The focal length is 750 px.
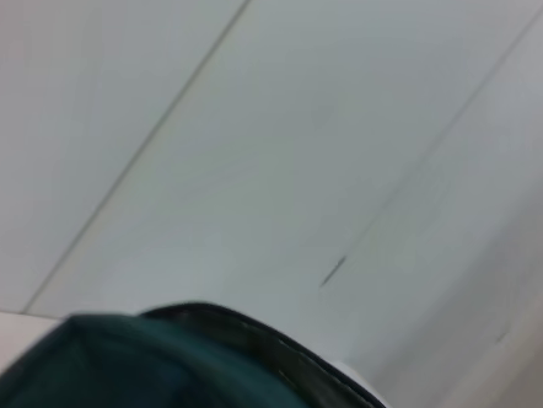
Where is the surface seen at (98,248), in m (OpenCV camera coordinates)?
(-0.139, 0.036, 0.601)

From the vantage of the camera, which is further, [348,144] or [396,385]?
[396,385]

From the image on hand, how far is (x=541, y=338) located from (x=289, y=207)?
1.108 m

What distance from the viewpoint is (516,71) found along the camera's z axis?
0.860 m

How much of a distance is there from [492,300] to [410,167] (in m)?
0.546

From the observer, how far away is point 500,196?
3.449ft

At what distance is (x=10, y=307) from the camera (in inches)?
22.75

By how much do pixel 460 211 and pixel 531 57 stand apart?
0.761ft

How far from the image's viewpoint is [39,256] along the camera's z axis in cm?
56.3

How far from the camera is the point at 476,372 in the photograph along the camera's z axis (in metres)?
1.511

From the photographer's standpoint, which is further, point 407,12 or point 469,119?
point 469,119

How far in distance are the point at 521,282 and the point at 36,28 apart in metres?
1.088

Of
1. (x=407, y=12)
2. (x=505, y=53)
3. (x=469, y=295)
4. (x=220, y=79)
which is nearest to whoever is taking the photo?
(x=220, y=79)

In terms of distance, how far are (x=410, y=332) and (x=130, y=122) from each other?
744 mm

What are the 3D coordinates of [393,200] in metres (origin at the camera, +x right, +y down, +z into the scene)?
(0.141, -0.004, 0.868)

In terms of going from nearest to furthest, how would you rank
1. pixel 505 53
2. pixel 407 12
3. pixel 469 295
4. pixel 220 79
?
1. pixel 220 79
2. pixel 407 12
3. pixel 505 53
4. pixel 469 295

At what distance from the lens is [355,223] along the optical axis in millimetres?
846

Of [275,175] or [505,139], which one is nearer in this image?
[275,175]

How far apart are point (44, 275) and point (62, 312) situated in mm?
54

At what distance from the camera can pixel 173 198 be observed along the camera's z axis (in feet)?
2.039

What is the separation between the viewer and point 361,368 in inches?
44.43

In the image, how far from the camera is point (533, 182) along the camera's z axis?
3.594 ft

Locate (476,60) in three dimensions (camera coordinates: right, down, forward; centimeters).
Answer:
(21.3, -15.0, 79.2)
